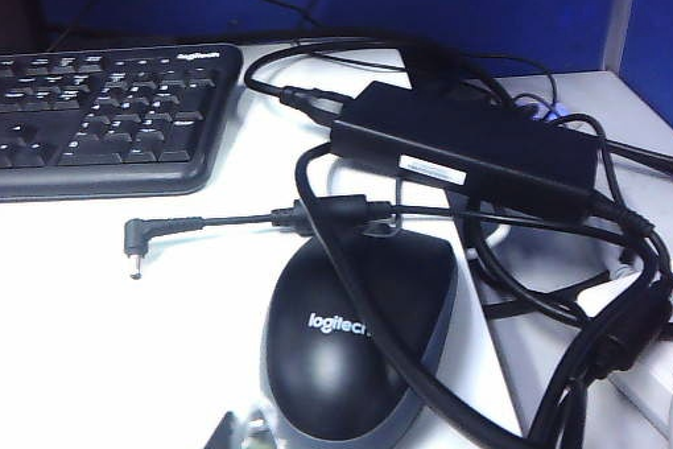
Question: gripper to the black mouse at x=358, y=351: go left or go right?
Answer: The black mouse at x=358, y=351? right.

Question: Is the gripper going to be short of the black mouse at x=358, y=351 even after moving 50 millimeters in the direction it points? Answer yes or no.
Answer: yes

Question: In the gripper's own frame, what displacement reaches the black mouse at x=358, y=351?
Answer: The gripper should go 26 millimeters to the right, 58 millimeters down and 67 millimeters forward.

